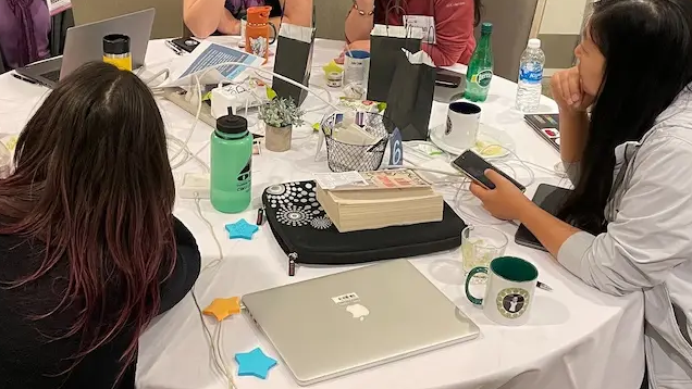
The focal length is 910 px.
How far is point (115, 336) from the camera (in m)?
1.299
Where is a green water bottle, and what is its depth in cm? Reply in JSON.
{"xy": [231, 165], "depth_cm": 166.2}
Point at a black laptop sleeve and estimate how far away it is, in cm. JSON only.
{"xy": [348, 246], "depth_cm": 157.3}
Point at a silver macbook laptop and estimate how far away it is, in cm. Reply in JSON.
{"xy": [356, 318], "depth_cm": 144.4}
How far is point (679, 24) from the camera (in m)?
1.495
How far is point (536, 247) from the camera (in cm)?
163.4
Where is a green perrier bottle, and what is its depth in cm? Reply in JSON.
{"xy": [479, 66], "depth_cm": 224.9}
